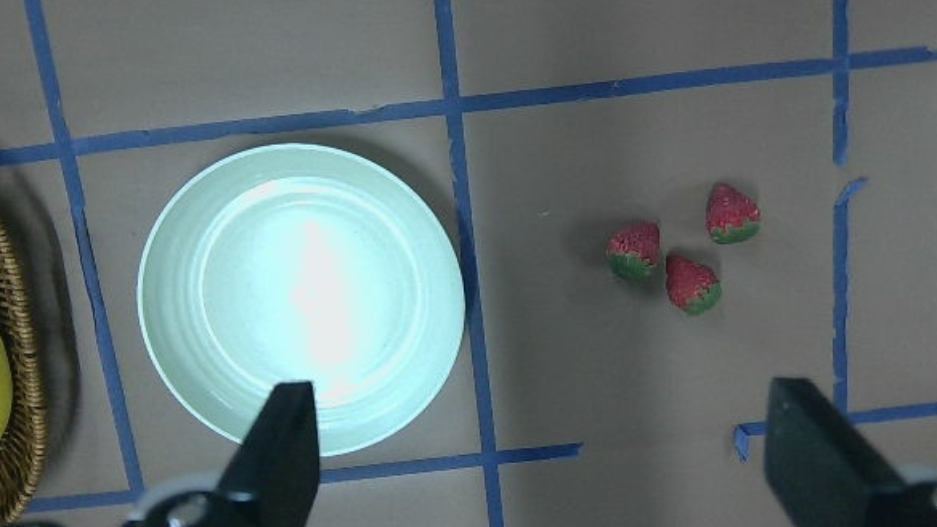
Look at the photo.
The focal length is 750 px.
<question>Which way should the end effector shift to line up with the plate at [297, 264], left or right? Reply in plain English.</question>
<answer>Should be left.</answer>
<question>Estimate the distance between the camera and the plate at [297, 264]. Reply in plain English.</question>
<answer>About 18.4 inches from the camera.</answer>
